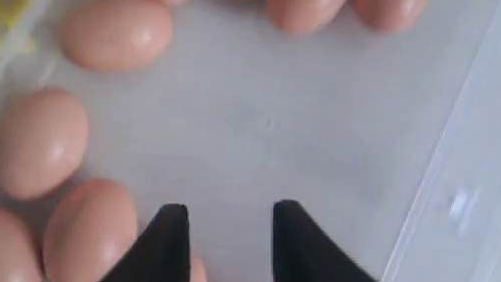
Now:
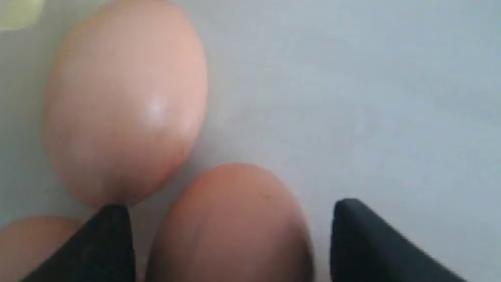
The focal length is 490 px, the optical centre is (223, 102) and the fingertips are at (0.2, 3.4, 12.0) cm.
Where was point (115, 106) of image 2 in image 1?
[36, 147]
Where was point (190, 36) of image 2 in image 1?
[80, 112]
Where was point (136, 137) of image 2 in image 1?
[45, 163]
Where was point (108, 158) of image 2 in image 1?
[28, 174]
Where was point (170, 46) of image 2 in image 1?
[69, 117]
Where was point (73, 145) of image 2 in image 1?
[10, 166]
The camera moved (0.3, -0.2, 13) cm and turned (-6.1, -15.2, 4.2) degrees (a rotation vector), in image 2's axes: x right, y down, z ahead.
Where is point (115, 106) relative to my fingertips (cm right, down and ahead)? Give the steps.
Same point in image 1: (36, 147)
Lens distortion: small
Without the rotation = (36, 147) rotated by (6.1, 15.2, -4.2) degrees = (176, 101)
Shift in x = 176 - 115 = 61 px
Pixels from centre = 176 - 223 = -47 px
Depth = (focal length × move right - pixels from centre × move ahead) / shift = (490 × 0.3 - (-47) × 13) / 61 = (147 - (-611)) / 61 = 758 / 61 = 12.4 cm
Right of the camera = (x - centre x) × depth / focal length = (115 - 223) × 12.4 / 490 = -2.7 cm
Down from the camera = (y - centre y) × depth / focal length = (106 - 102) × 12.4 / 490 = 0.1 cm
Offset = (right, down, depth) - fingertips = (-2.7, 0.1, 12.4) - (0.2, 3.4, 12.0) = (-2.9, -3.3, 0.4) cm
Between the fingers? no
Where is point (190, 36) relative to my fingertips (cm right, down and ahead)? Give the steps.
Same point in image 1: (80, 112)
Lens distortion: small
Without the rotation = (80, 112) rotated by (6.1, 15.2, -4.2) degrees = (213, 66)
Shift in y = 66 - 36 = 30 px
Pixels from centre = 66 - 102 = -36 px
Depth = (focal length × move down - pixels from centre × move ahead) / shift = (490 × (-0.2) - (-36) × 13) / 30 = (-98 - (-468)) / 30 = 370 / 30 = 12.3 cm
Right of the camera = (x - centre x) × depth / focal length = (190 - 223) × 12.3 / 490 = -0.8 cm
Down from the camera = (y - centre y) × depth / focal length = (36 - 102) × 12.3 / 490 = -1.7 cm
Offset = (right, down, depth) - fingertips = (-0.8, -1.7, 12.3) - (0.2, 3.4, 12.0) = (-1.0, -5.1, 0.3) cm
Between the fingers? no
